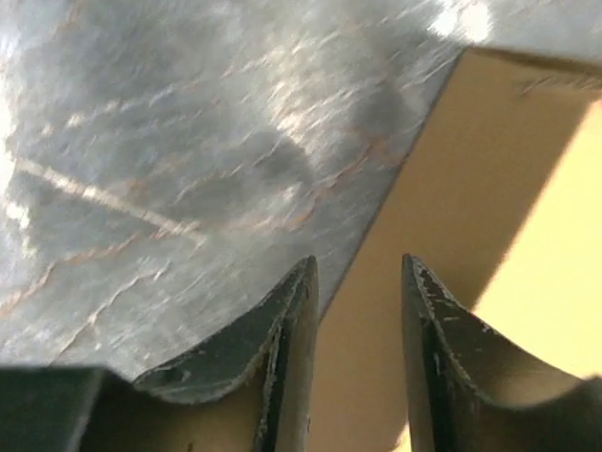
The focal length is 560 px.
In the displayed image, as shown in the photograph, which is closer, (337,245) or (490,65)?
(490,65)

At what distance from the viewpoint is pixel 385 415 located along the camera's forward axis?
15.9 centimetres

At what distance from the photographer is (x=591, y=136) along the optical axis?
12.7cm

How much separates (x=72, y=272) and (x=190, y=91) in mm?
62

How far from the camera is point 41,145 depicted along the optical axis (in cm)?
15.0

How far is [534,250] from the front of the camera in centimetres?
13.7

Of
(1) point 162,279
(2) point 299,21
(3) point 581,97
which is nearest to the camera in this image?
(3) point 581,97

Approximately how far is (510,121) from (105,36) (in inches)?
4.24

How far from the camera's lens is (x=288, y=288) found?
0.397 ft

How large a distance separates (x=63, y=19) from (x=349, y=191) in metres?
0.10

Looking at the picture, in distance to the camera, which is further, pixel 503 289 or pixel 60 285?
pixel 60 285

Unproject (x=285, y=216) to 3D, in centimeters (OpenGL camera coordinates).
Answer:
(-0.5, 0.3, -18.0)

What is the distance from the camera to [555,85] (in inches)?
5.25

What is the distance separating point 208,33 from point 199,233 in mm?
59

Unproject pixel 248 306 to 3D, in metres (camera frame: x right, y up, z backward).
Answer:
(-0.017, -0.027, -0.190)

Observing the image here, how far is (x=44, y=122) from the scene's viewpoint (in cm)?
14.8

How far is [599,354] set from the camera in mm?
165

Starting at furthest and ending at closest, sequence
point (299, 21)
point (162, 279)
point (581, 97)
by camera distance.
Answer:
point (162, 279), point (299, 21), point (581, 97)

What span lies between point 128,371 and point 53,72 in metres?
0.10

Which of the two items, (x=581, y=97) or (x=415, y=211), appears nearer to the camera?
(x=581, y=97)

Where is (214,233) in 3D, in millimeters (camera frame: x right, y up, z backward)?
(-26, -2, -175)

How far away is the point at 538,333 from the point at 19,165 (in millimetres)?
146

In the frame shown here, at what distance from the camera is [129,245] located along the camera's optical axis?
169mm
